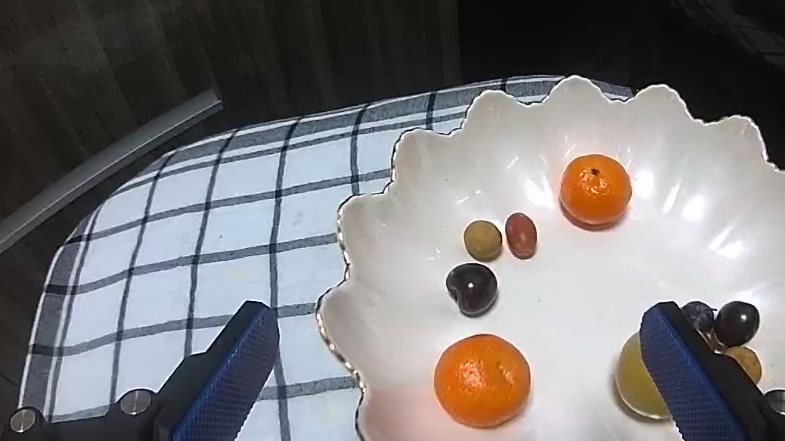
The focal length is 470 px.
- If we keep only the pixel columns to the left of the dark plum's center, is the dark cherry seen at (473, 288)'s center kept? Return JSON.
- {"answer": "yes"}
- If a caption for this image read 'the dark plum is on the right, the dark cherry seen at (473, 288) is on the left', would the caption contain an error? Return JSON.
- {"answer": "no"}
- In a selfie-style mirrored version of this photo, is the checked cloth seen at (193, 237) on the right side? Return JSON.
- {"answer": "yes"}
